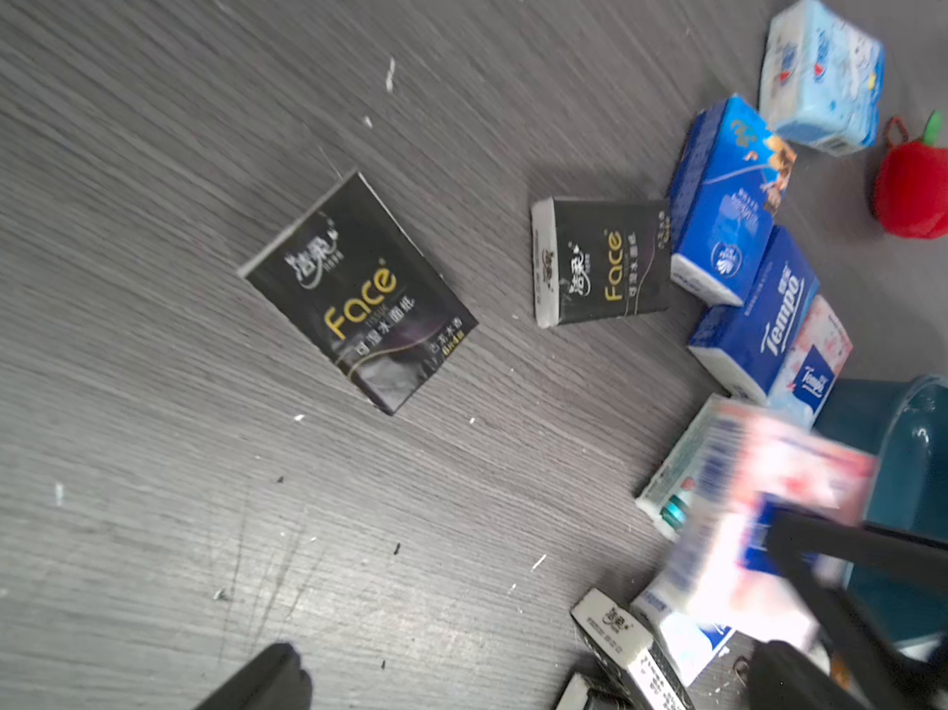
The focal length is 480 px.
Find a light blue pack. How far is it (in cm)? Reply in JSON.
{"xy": [819, 76], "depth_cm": 23.3}
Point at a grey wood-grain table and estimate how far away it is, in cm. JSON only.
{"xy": [48, 288], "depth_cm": 13.4}
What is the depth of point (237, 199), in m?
0.152
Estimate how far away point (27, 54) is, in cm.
12.5
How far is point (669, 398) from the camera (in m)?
0.261
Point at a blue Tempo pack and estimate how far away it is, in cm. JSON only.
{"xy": [757, 318], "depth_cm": 24.2}
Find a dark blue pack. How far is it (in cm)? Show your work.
Pixel: (727, 201)
Endpoints: (671, 183), (773, 218)
Size in the image = √((773 - 671)² + (218 - 183)²) = 108 px
Actual size ≈ 5.2 cm
Distance from the camera = focal length · actual size / size in the image = 480 · 5.2 / 108 = 23.1 cm
